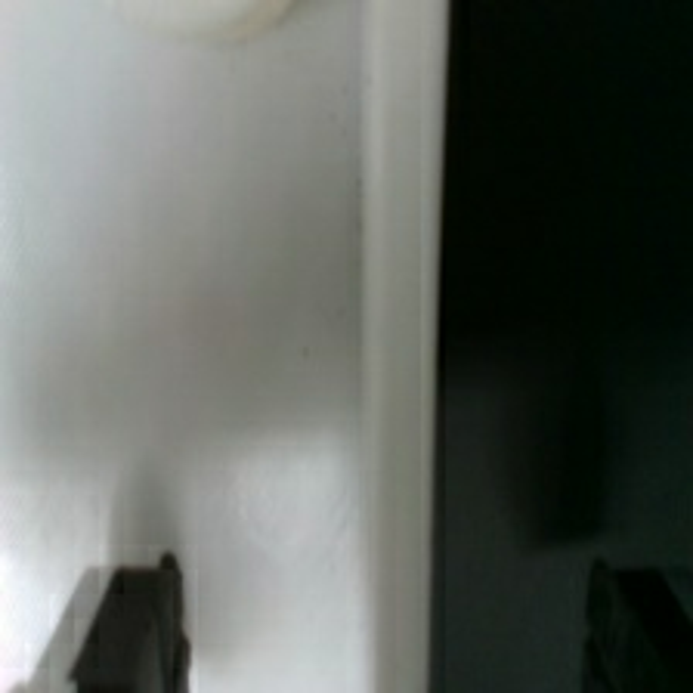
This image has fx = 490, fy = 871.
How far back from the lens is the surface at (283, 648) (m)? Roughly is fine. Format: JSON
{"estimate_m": 0.10}
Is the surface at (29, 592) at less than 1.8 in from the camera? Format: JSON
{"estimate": false}
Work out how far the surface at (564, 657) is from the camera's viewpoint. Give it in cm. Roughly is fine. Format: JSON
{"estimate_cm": 11}
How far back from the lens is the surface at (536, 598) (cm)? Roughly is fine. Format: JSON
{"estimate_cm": 10}
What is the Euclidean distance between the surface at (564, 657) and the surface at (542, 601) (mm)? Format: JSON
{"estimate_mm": 10}
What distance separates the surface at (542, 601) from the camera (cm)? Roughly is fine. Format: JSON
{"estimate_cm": 10}
